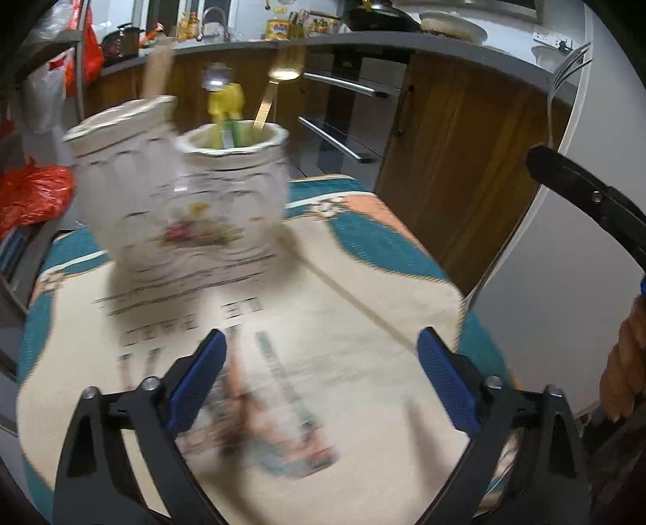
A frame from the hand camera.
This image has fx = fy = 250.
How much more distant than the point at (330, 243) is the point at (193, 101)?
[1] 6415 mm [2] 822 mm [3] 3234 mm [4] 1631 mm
[2] 822 mm
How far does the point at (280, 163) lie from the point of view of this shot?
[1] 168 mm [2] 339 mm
[1] 168 mm
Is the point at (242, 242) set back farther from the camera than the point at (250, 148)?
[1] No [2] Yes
[2] Yes
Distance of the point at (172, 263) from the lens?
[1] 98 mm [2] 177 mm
[2] 177 mm
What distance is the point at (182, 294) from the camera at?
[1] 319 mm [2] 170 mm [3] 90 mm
[2] 170 mm
